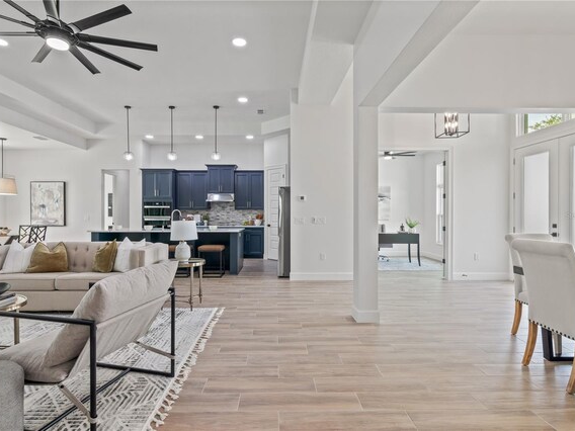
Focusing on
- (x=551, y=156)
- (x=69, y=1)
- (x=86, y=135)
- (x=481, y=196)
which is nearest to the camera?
(x=69, y=1)

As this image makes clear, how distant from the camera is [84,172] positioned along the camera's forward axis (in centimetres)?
852

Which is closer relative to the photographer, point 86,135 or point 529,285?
point 529,285

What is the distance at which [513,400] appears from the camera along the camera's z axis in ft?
7.12

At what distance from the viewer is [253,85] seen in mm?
5800

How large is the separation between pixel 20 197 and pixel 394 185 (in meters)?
10.1

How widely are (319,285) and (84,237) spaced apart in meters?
6.59

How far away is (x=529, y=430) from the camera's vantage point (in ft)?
6.14

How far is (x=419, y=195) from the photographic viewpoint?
936 cm

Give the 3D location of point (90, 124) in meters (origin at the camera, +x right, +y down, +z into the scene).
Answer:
(-4.73, -2.17, 7.81)

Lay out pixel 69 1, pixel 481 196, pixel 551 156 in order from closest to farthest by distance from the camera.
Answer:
pixel 69 1 < pixel 551 156 < pixel 481 196

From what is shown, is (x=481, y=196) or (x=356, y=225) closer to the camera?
(x=356, y=225)

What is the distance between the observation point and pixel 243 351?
2845mm

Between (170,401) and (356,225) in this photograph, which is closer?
(170,401)

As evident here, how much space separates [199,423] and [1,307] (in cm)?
182

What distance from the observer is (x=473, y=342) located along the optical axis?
312 centimetres

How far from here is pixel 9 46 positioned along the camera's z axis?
427 centimetres

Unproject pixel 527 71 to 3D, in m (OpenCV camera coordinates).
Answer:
(2.55, -1.53, 3.60)

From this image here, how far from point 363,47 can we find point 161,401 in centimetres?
364

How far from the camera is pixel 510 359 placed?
2.77 meters

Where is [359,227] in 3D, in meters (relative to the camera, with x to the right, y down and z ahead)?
(0.81, 0.13, 3.74)

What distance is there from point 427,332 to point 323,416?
1.87 metres

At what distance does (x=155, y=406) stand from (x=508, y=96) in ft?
14.0
